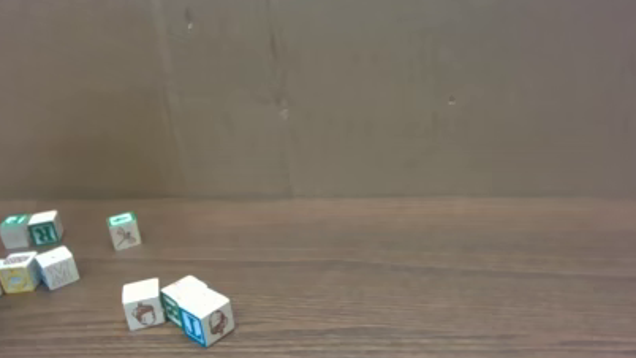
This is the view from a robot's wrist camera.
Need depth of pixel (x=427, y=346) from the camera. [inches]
14.8in

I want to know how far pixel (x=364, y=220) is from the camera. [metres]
0.576m

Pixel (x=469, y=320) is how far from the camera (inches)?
15.8in

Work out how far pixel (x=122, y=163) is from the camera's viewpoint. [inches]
27.3in

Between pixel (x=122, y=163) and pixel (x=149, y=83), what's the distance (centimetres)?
12.6cm

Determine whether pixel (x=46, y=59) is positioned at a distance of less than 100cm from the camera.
yes

